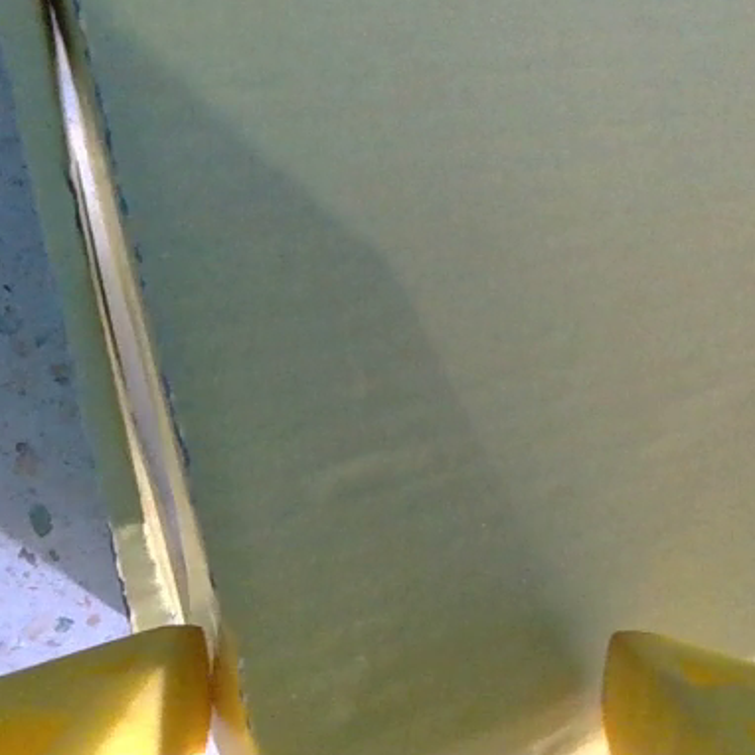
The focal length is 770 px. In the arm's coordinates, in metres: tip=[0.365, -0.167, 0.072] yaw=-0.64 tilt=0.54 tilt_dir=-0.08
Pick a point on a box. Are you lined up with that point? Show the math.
Box: pixel (550, 275)
Going straight down, the gripper lands at: (405, 670)
Error right in the image ≈ 0.023 m
Error up in the image ≈ 0.046 m
Image right, in the arm's axes = (cos(yaw), sin(yaw)) = (cos(-0.64), sin(-0.64)) = (0.802, -0.597)
Image up, in the arm's axes = (-sin(yaw), cos(yaw)) = (0.597, 0.802)
Move = error right * image right + error up * image up = 0.023 * (0.802, -0.597) + 0.046 * (0.597, 0.802) = (0.046, 0.023) m
Target = tip + move = (0.365, -0.167) + (0.046, 0.023) = (0.411, -0.144) m
Length of the move = sqrt(0.046^2 + 0.023^2) = 0.051 m
Lined up (within 0.02 m)? 0.051 >= 0.02, so no
